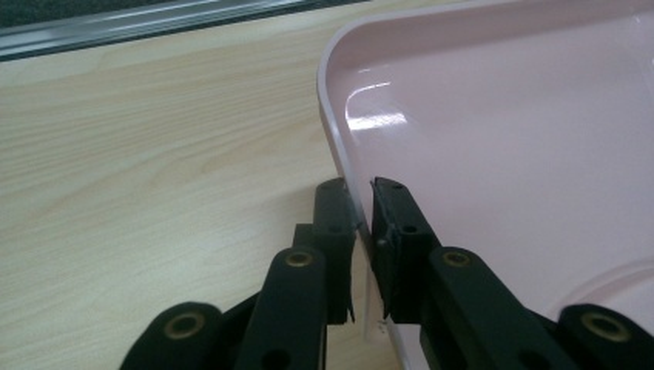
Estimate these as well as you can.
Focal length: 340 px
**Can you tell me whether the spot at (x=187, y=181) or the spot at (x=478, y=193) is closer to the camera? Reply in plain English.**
Between the spot at (x=187, y=181) and the spot at (x=478, y=193), the one more in the foreground is the spot at (x=478, y=193).

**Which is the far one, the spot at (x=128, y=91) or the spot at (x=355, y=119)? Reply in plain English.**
From the camera's viewpoint, the farther of the spot at (x=128, y=91) and the spot at (x=355, y=119) is the spot at (x=128, y=91).

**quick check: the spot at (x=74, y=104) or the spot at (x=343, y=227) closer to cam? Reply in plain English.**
Of the spot at (x=74, y=104) and the spot at (x=343, y=227), the shallower in depth is the spot at (x=343, y=227).

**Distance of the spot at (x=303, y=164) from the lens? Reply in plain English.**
In this image, the depth of the spot at (x=303, y=164) is roughly 0.245 m.

